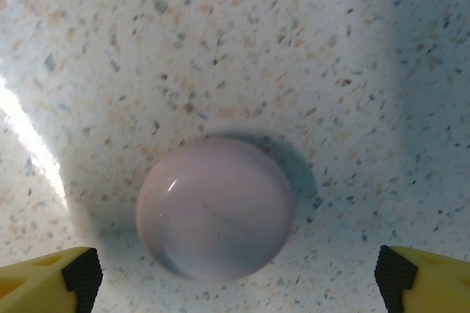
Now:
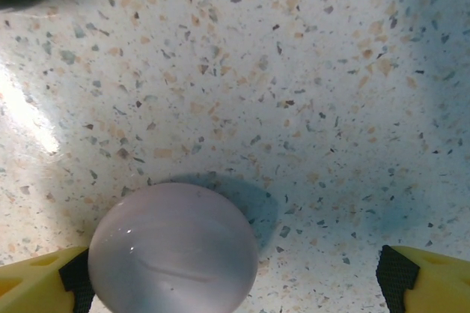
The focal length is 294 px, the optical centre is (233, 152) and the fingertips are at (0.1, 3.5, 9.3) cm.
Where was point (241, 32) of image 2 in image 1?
[320, 10]
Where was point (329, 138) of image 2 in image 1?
[373, 120]
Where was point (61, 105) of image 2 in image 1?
[142, 51]
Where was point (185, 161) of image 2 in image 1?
[244, 123]
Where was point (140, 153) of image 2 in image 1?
[205, 110]
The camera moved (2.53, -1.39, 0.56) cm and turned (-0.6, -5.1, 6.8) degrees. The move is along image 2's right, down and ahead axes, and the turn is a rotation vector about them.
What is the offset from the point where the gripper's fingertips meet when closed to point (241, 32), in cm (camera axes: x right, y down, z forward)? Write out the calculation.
Match in image 1: (320, 10)
Lens distortion: small
Without the rotation = (320, 10) rotated by (0.6, 5.1, -6.8) degrees = (331, -9)
Disparity in x = 331 − 241 = 90 px
Pixels from centre = 331 − 233 = 98 px
Depth = (focal length × move right − pixels from centre × move ahead) ÷ disparity = (294 × 2.53 − 98 × 0.56) ÷ 90 = (743.82 − 54.88) ÷ 90 = 688.94 ÷ 90 = 7.7 cm
Right of the camera = (x − centre x) × depth ÷ focal length = (241 − 233) × 7.7 ÷ 294 = 0.2 cm
Down from the camera = (y − centre y) × depth ÷ focal length = (32 − 152) × 7.7 ÷ 294 = -3.1 cm
From the fingertips = (right, down, depth) − fingertips = (0.2, -3.1, 7.7) − (0.1, 3.5, 9.3) = (0.1, -6.6, -1.6) cm
Would the fingertips close on that exact spot? no
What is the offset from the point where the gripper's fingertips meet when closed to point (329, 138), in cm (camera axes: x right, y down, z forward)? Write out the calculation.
Match in image 1: (373, 120)
Lens distortion: small
Without the rotation = (373, 120) rotated by (0.6, 5.1, -6.8) degrees = (401, 97)
Disparity in x = 401 − 329 = 72 px
Pixels from centre = 401 − 233 = 168 px
Depth = (focal length × move right − pixels from centre × move ahead) ÷ disparity = (294 × 2.53 − 168 × 0.56) ÷ 72 = (743.82 − 94.08) ÷ 72 = 649.74 ÷ 72 = 9.0 cm
Right of the camera = (x − centre x) × depth ÷ focal length = (329 − 233) × 9.0 ÷ 294 = 2.9 cm
Down from the camera = (y − centre y) × depth ÷ focal length = (138 − 152) × 9.0 ÷ 294 = -0.4 cm
From the fingertips = (right, down, depth) − fingertips = (2.9, -0.4, 9.0) − (0.1, 3.5, 9.3) = (2.8, -3.9, -0.3) cm
Would the fingertips close on that exact spot? no
